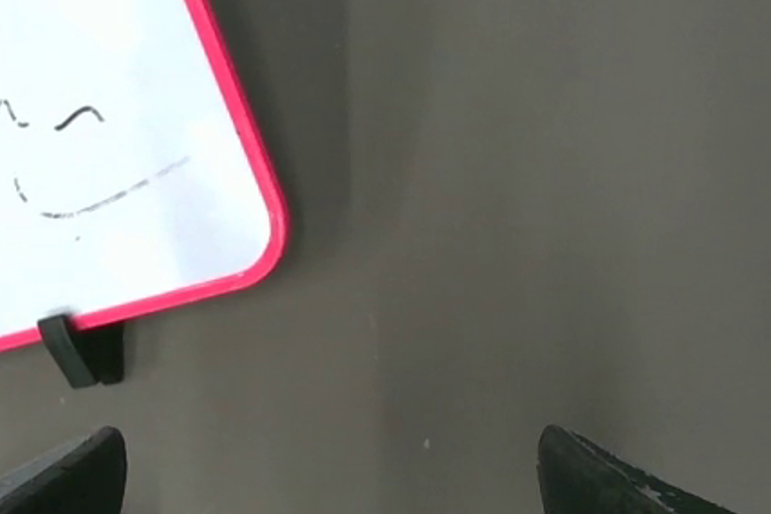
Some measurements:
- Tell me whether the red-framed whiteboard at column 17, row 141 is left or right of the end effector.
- Left
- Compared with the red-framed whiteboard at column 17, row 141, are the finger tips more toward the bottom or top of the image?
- Bottom
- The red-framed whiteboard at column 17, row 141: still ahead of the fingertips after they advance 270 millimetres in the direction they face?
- No
